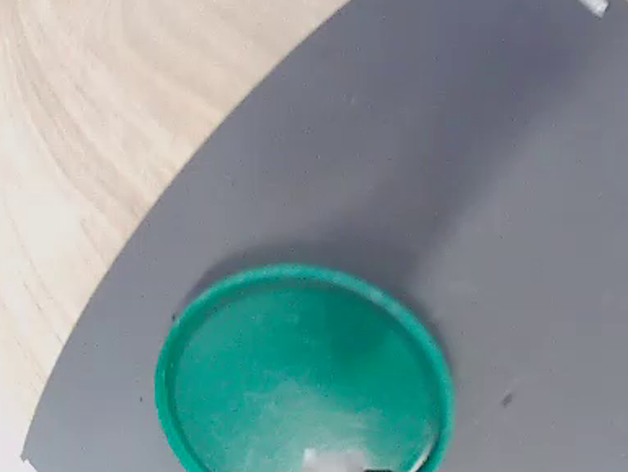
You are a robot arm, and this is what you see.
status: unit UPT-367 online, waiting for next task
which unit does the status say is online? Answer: The status says unit UPT-367 is online.
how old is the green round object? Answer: Can't tell from a photo.
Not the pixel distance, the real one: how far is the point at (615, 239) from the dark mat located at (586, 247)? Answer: 1.3 centimetres
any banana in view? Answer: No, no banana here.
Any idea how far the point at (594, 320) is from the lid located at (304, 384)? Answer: 8.9 centimetres
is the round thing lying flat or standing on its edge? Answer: It's lying flat on the grey surface.
